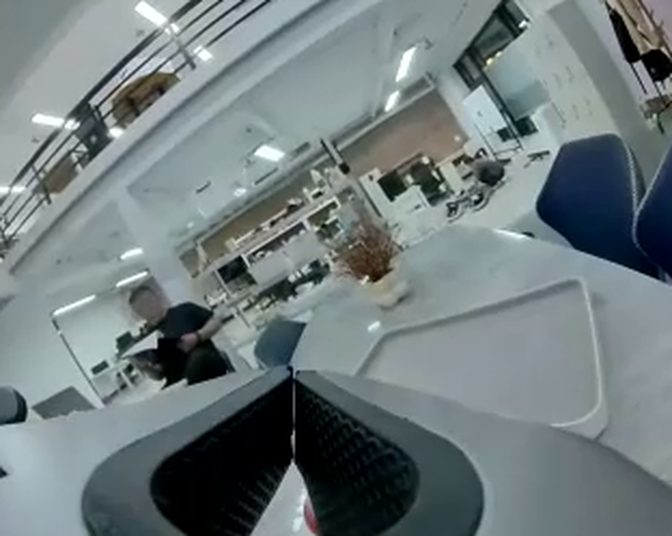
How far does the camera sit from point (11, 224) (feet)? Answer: 10.6 feet.
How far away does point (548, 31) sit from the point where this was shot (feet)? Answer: 8.7 feet.
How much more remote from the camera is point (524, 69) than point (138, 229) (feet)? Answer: 3.7 feet.
